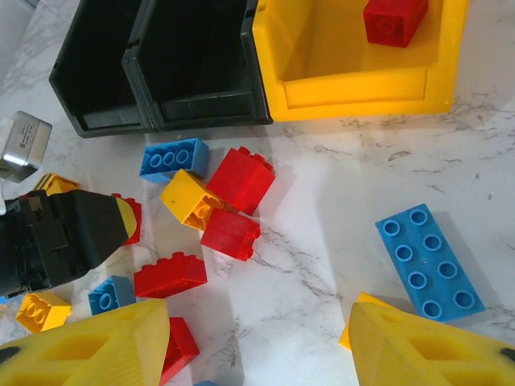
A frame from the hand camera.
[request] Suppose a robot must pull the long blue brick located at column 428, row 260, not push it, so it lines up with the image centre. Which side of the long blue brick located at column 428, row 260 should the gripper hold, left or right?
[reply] left
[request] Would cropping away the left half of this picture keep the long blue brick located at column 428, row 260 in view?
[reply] yes
